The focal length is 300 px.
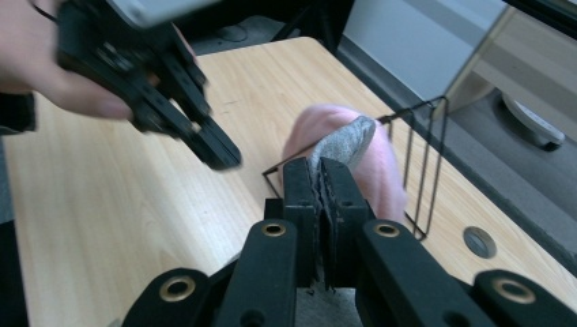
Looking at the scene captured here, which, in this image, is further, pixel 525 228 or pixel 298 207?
pixel 525 228

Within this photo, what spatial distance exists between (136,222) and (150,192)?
44 mm

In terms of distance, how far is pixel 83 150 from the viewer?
41.0 cm

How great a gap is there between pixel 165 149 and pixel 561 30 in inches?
39.98

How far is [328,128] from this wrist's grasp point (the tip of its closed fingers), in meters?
0.161

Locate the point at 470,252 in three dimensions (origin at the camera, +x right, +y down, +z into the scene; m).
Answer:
(0.255, 0.125, 0.410)

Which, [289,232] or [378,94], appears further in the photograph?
[378,94]

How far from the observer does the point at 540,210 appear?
49.98 inches

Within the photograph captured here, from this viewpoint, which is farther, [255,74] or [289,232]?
[255,74]

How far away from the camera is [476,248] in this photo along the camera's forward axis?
41.8cm

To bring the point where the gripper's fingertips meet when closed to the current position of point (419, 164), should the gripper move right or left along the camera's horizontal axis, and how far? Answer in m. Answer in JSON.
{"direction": "right", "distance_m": 0.216}

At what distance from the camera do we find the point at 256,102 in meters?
0.529

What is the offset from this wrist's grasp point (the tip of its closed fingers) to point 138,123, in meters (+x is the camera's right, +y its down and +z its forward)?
(-0.105, -0.032, 0.077)

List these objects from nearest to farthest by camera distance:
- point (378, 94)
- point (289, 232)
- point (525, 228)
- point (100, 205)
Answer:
point (289, 232), point (100, 205), point (525, 228), point (378, 94)

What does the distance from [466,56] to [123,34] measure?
1.456 meters

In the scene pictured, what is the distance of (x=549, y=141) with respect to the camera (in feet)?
4.985

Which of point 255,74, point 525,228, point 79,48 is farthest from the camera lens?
point 525,228

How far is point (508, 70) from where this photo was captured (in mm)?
1187

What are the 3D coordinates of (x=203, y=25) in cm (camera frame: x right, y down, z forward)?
(-46.6, -76.2, 162.5)

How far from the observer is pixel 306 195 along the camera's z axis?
0.272 feet

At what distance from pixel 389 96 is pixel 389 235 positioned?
1699 millimetres

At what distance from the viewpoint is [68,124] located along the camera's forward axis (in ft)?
1.419

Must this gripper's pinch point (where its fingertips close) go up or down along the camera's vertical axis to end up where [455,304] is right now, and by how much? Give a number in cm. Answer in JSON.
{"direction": "down", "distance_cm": 1.6}

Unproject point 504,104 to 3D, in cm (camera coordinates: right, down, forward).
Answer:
(127.4, -34.8, 172.8)

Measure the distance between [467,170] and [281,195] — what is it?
1247 mm

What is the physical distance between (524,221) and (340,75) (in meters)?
1.138

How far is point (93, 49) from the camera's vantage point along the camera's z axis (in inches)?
6.65
